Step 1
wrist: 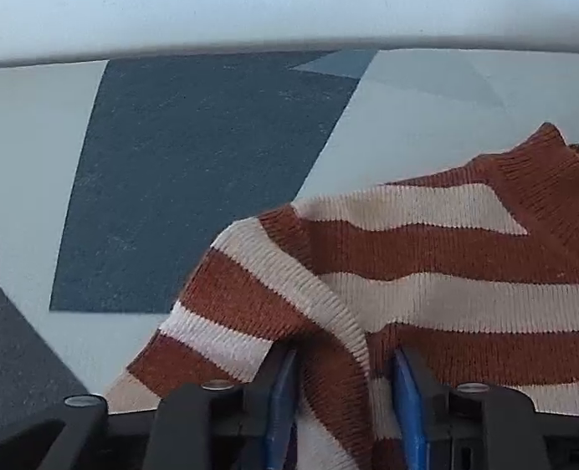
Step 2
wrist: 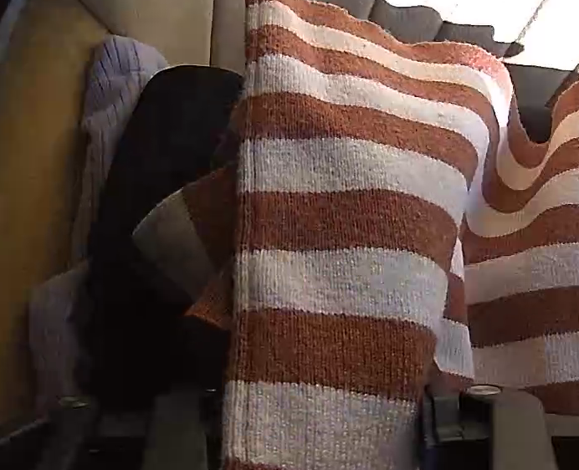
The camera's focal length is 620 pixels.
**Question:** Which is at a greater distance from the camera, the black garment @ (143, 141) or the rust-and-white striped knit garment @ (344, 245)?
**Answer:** the black garment

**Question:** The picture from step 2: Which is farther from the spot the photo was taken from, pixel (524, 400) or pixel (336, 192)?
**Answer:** pixel (336, 192)

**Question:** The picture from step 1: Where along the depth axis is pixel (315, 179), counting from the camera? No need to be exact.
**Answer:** approx. 8 in

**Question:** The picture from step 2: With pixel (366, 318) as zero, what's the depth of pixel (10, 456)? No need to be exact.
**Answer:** approx. -1 in

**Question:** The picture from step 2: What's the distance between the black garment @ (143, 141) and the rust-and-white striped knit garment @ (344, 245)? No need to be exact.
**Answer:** approx. 5 in

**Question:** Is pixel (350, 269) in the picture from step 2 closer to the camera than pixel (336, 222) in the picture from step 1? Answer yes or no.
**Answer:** yes

